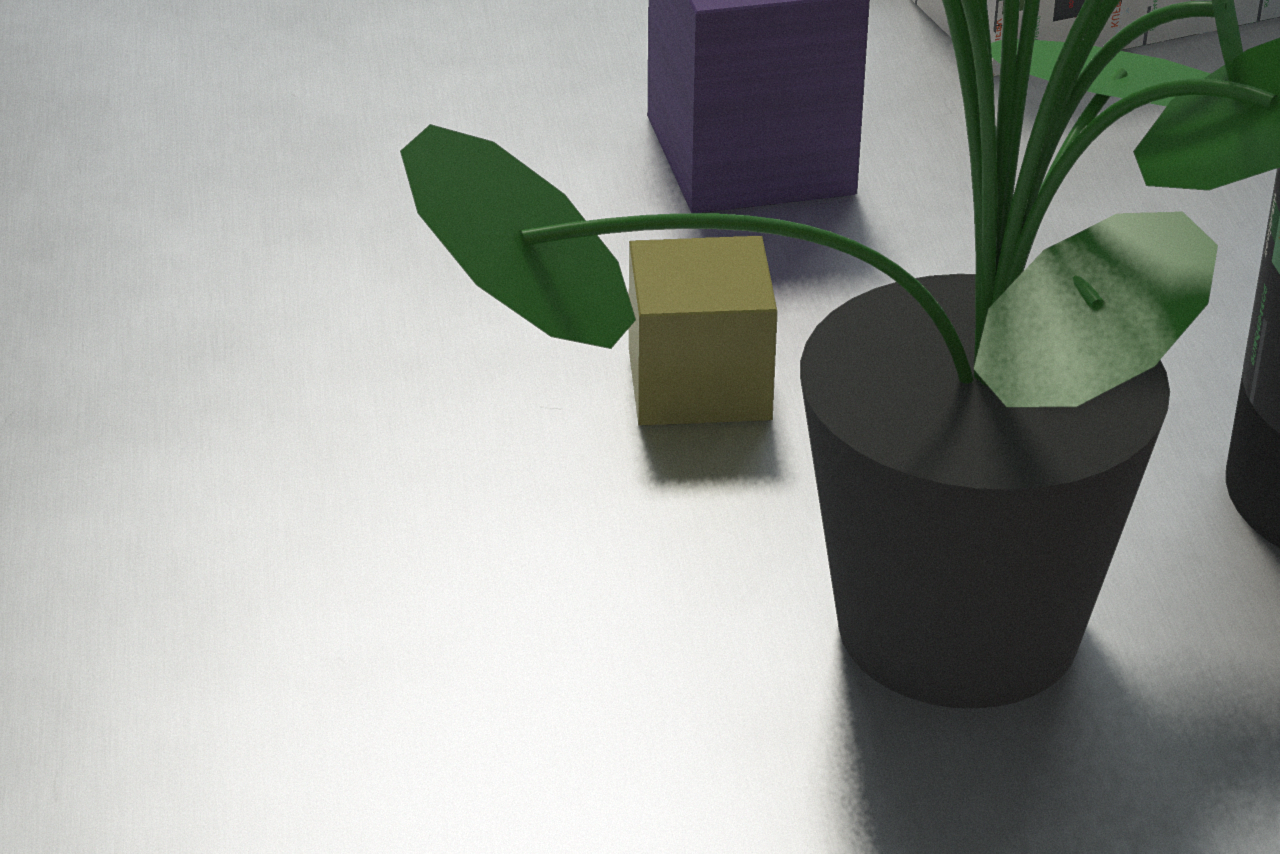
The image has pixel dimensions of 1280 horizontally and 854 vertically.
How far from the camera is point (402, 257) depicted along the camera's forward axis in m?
0.971

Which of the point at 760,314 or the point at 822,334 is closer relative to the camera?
the point at 822,334

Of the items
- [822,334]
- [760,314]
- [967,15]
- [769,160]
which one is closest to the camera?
[967,15]

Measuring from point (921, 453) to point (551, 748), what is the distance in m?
0.137

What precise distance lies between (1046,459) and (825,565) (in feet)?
0.410

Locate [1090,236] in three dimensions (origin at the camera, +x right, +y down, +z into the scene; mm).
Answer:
(115, -49, 691)

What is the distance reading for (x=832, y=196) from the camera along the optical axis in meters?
1.004

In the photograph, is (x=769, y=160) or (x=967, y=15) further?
(x=769, y=160)

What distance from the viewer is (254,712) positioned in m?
0.780

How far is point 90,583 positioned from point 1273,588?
0.361m

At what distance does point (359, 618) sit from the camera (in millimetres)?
813

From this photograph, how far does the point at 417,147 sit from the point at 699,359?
0.765 ft

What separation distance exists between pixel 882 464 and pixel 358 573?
18.8 cm

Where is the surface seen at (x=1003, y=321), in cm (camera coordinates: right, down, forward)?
(9.0, -2.6, 67.3)

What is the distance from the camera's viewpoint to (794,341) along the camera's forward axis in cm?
93.0

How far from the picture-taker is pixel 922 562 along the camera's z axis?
742 mm

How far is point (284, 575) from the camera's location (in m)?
0.829

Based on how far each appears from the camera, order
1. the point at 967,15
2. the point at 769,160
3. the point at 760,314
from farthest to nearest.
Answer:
the point at 769,160 > the point at 760,314 > the point at 967,15

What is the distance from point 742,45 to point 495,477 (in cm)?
19.3

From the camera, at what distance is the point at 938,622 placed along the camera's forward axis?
758mm

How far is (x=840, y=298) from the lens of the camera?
95.2cm

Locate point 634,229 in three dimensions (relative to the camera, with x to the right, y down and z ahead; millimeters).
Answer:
(-1, -50, 685)

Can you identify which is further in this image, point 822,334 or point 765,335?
point 765,335
